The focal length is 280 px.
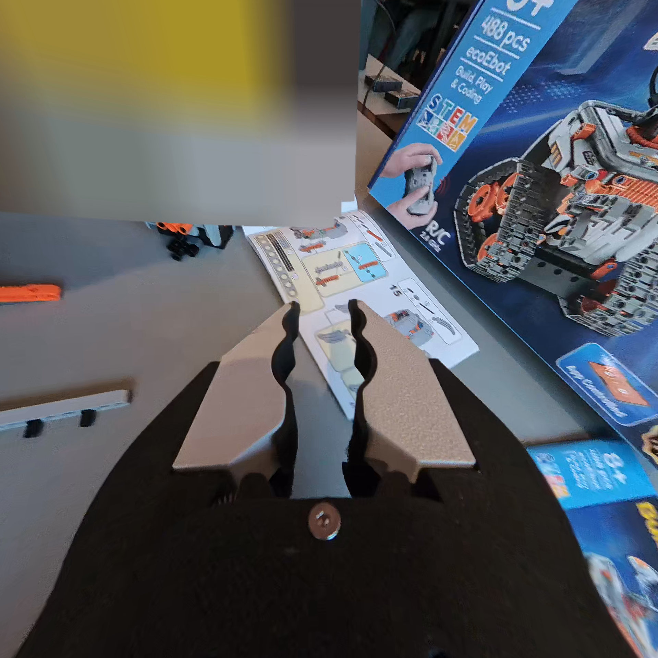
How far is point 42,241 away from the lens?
21.4 cm

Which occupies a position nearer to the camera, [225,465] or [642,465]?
[225,465]

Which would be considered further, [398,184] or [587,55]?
[398,184]

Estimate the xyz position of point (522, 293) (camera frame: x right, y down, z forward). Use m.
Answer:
(0.143, -0.026, 0.204)

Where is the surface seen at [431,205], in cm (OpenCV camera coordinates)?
(8.9, -10.6, 23.9)

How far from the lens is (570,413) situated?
8.22 inches

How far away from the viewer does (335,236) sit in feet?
0.844

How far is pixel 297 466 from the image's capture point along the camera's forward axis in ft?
0.531

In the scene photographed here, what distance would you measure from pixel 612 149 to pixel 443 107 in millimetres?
119

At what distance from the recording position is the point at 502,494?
5.8 centimetres

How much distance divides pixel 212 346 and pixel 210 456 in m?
0.139

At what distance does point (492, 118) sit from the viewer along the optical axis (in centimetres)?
19.9

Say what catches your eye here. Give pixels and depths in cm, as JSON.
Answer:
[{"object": "grey table", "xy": [160, 338], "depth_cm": 18.9}, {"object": "open instruction booklet", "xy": [356, 270], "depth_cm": 24.5}, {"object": "large blue robot-kit box", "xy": [534, 178], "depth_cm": 18.8}, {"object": "orange beam", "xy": [32, 292], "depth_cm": 18.2}]

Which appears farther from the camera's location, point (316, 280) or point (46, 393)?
point (316, 280)

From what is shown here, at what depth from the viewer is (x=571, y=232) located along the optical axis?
179 mm

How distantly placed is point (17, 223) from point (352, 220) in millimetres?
276

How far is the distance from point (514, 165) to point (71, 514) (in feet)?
1.098

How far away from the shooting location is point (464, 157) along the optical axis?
21.5cm
